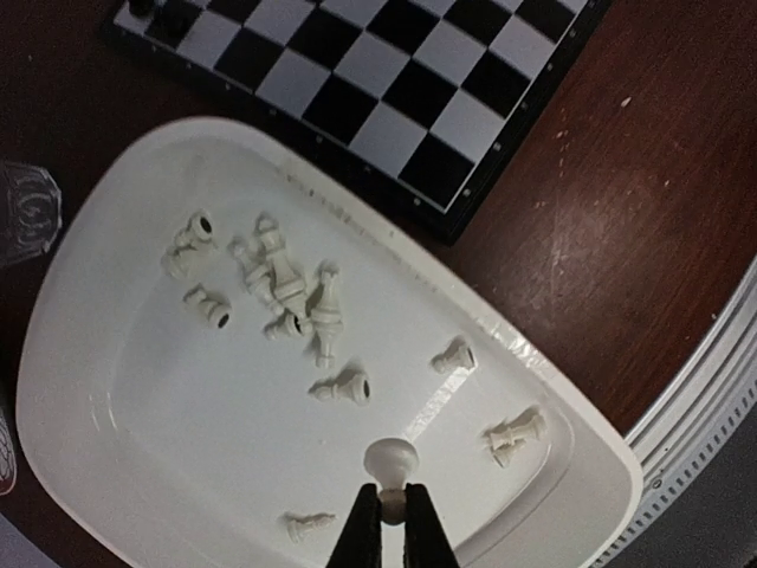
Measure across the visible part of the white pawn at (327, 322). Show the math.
True span ≈ 5.8 cm
Edges: (322, 271), (332, 367)
Apparent span = √((332 − 322)² + (367 − 271)²) = 97 px
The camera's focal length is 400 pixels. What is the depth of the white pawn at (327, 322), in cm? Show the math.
Distance from the camera = focal length × true span / apparent span = 400 × 5.8 / 97 = 23.9 cm
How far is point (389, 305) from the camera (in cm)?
23.6
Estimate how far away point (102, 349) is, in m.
0.222
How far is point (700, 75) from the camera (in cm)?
21.0
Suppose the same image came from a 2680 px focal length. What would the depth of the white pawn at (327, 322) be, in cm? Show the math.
Distance from the camera = focal length × true span / apparent span = 2680 × 5.8 / 97 = 160.2 cm
